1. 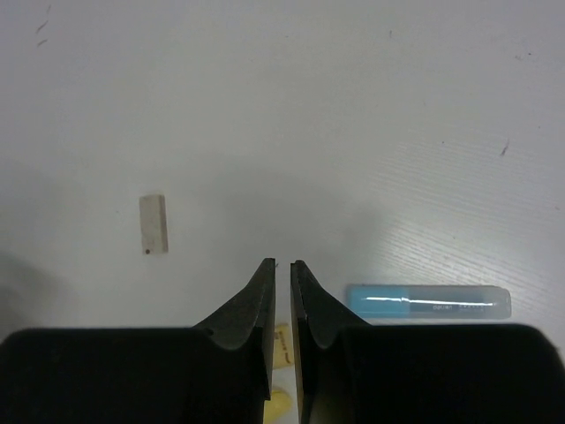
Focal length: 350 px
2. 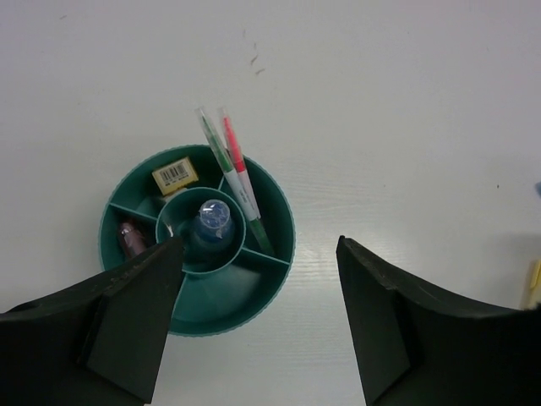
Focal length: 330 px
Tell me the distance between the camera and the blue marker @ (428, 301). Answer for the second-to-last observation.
The depth is 26.1 centimetres.
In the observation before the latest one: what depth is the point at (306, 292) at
10.8 centimetres or so.
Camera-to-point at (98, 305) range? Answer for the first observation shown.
33.3 centimetres or so.
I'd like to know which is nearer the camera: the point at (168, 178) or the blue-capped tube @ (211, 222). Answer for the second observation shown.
The blue-capped tube @ (211, 222) is closest.
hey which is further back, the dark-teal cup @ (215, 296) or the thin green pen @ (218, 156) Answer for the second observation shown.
The dark-teal cup is further.
